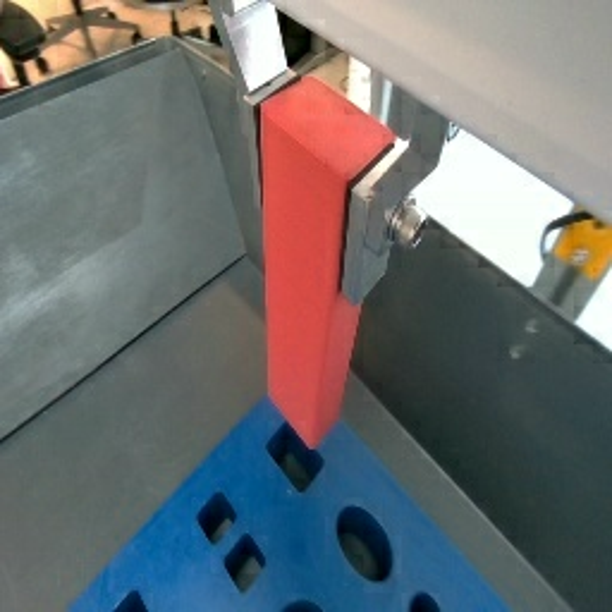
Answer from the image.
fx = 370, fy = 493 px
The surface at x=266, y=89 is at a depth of 13 centimeters.
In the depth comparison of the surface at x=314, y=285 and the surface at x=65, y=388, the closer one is the surface at x=314, y=285.
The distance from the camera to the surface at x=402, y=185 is 11 centimeters.
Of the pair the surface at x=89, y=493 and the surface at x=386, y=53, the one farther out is the surface at x=89, y=493.
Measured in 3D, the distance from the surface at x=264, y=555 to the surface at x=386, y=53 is 26 centimeters.
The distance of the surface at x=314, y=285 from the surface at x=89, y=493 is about 30 centimeters.
